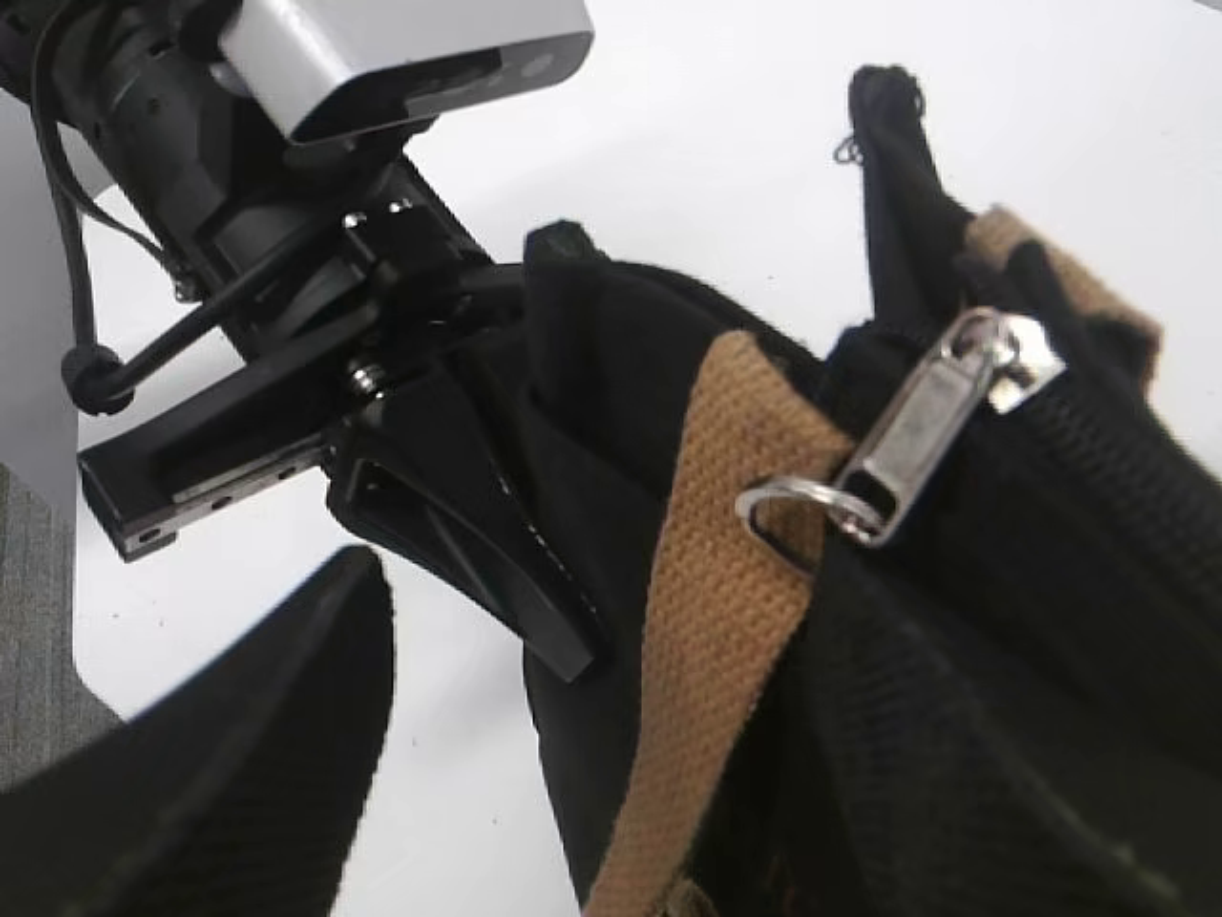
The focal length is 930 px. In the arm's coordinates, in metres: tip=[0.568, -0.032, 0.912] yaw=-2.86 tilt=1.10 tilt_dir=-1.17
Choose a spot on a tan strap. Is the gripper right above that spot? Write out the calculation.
Tan strap: pixel (718, 572)
Spot straight below the gripper: (671, 758)
Gap right in the picture ≈ 0.013 m
Gap up in the picture ≈ 0.020 m
Picture right, in the arm's axes = (cos(yaw), sin(yaw)) = (cos(-2.86), sin(-2.86)) = (-0.961, -0.278)
Picture up, in the arm's axes = (-sin(yaw), cos(yaw)) = (0.278, -0.961)
Move = gap right × picture right + gap up × picture up = 0.013 × (-0.961, -0.278) + 0.020 × (0.278, -0.961) = (-0.007, -0.023) m
Target = tip + move = (0.568, -0.032) + (-0.007, -0.023) = (0.561, -0.055) m
Length of the move = √((-0.007)² + (-0.023)²) = 0.024 m
Lined up (within 0.02 m)? 0.024 ≥ 0.02, so no
